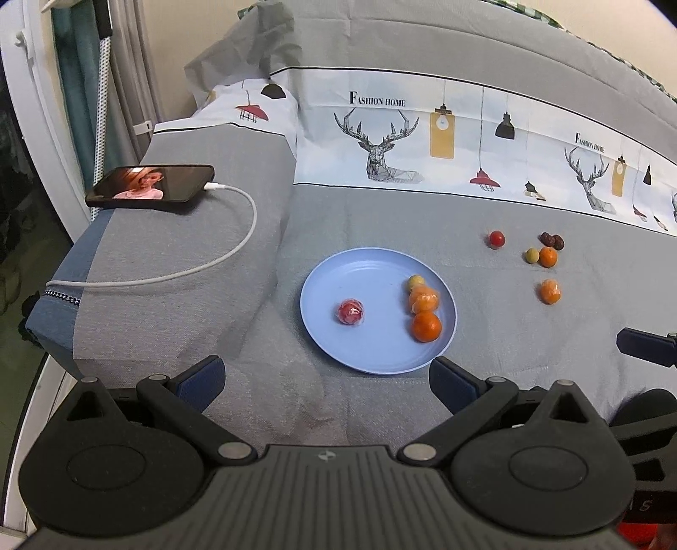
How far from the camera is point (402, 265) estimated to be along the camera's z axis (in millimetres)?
448

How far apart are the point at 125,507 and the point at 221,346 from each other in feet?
0.766

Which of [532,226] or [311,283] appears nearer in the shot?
[311,283]

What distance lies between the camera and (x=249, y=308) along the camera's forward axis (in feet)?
1.008

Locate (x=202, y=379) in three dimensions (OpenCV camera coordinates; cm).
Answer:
(-5.1, 3.8, 11.4)

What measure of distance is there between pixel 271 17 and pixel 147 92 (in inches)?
18.92

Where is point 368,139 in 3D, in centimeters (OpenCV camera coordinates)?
(8.9, -32.6, 66.3)

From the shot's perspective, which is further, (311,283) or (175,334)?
(311,283)

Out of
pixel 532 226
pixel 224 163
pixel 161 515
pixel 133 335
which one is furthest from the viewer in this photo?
pixel 532 226

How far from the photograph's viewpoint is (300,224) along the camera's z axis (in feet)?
1.740

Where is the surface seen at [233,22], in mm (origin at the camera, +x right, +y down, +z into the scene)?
(-276, -746, 641)

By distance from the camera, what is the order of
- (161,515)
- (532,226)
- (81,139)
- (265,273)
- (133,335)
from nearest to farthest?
(161,515)
(133,335)
(265,273)
(532,226)
(81,139)

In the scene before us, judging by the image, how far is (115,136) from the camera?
637 millimetres

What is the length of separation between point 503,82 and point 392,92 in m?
0.284

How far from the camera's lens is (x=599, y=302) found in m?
0.411

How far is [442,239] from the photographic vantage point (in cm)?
51.5

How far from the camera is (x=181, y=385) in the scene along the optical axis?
9.9 centimetres

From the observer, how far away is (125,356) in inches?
7.80

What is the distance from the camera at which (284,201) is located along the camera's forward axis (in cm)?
43.1

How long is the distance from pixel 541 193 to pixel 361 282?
0.557 m

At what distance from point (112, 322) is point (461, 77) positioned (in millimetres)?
781

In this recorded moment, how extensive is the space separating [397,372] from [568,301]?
0.345 meters

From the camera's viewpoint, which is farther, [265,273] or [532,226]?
[532,226]
